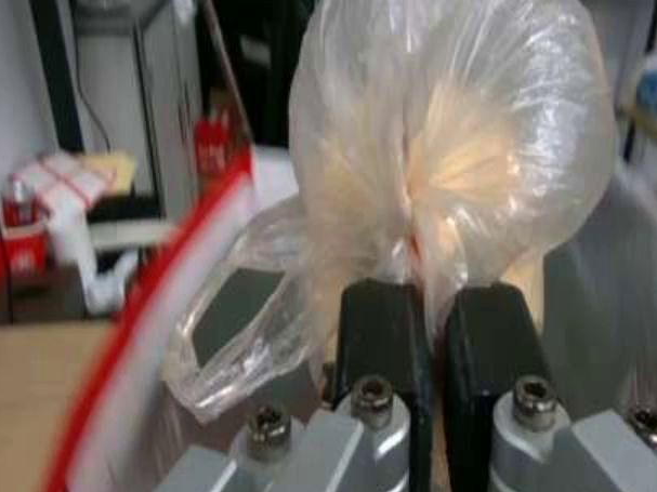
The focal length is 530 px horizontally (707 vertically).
The surface at [208, 75] closer than the surface at [138, 125]? True or false? -> false
The surface at [208, 49] — depth? (Unit: metres) -> The surface at [208, 49] sits about 2.57 meters away.
Now find how far the surface at [138, 125] is from the surface at [245, 194]. (Unit: metres) -> It comes to 1.54 meters.
